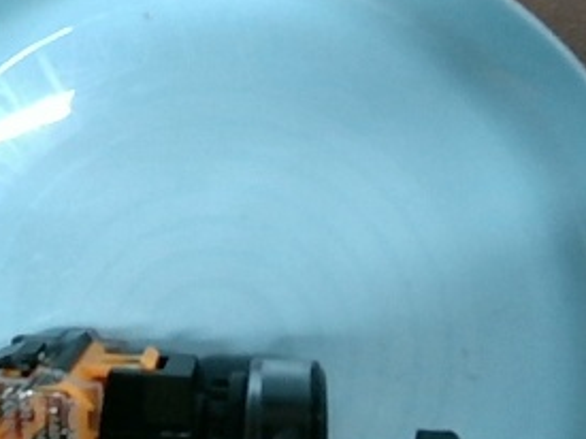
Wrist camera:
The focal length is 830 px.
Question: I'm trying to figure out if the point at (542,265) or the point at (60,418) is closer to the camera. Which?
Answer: The point at (60,418)

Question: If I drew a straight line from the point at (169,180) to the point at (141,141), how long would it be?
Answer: 1.0 centimetres

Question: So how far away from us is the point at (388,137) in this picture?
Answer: 17.3 centimetres

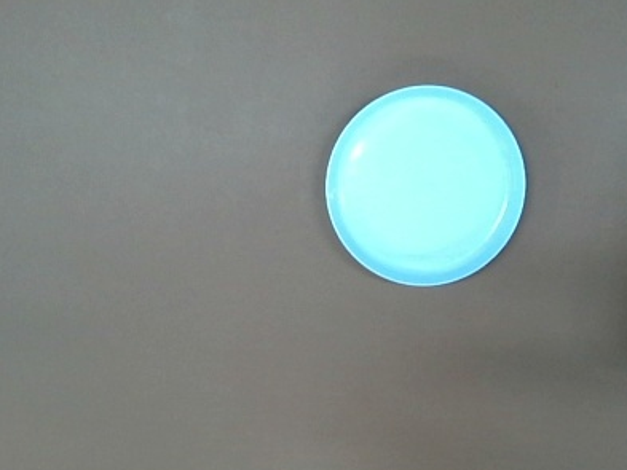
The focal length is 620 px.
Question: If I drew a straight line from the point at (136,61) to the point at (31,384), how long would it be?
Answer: 36.0 centimetres

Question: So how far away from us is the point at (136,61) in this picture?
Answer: 62.8 centimetres

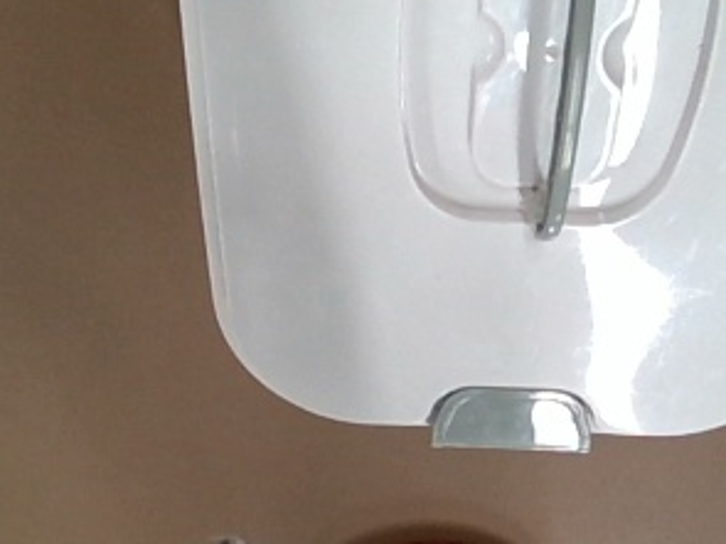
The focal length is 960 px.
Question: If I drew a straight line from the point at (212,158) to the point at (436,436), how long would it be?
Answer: 14.3 centimetres

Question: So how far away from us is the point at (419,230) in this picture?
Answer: 34.3 centimetres

